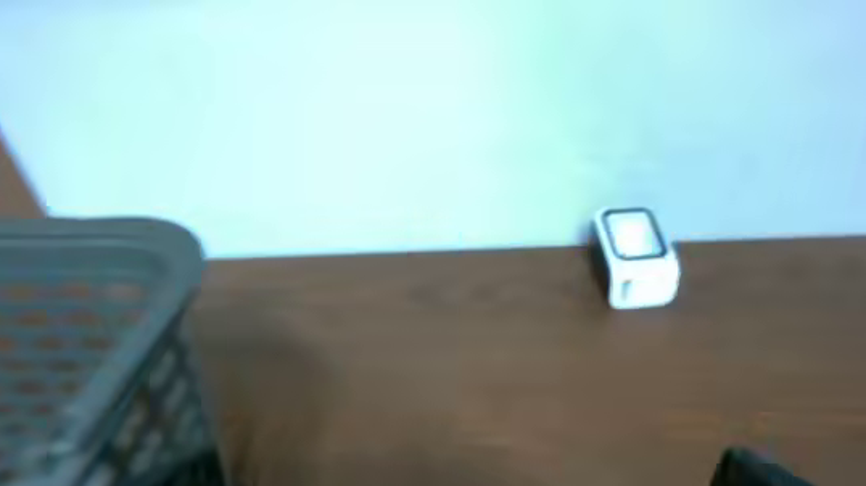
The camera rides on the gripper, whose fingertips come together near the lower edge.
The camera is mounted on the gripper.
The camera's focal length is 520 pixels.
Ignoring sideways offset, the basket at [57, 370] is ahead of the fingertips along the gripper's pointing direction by 23.2 centimetres.
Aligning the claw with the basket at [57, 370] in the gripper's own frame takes 28.6 centimetres to the left and 13.9 centimetres down.
